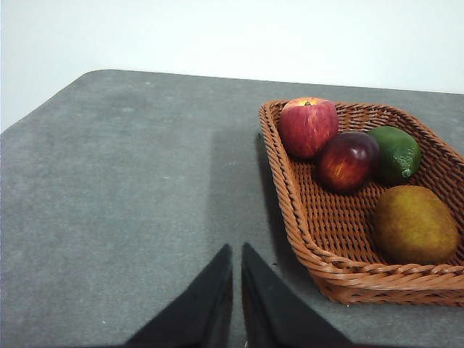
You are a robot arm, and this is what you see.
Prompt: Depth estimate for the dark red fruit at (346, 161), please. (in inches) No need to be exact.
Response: 13 in

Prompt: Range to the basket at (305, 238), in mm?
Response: 212 mm

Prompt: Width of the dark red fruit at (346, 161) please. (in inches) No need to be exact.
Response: 3 in

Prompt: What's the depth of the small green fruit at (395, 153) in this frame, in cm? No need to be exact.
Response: 34 cm

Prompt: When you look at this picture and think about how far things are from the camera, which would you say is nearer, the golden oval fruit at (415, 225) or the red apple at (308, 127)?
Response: the golden oval fruit

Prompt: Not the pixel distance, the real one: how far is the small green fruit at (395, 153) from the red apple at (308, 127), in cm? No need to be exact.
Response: 9 cm

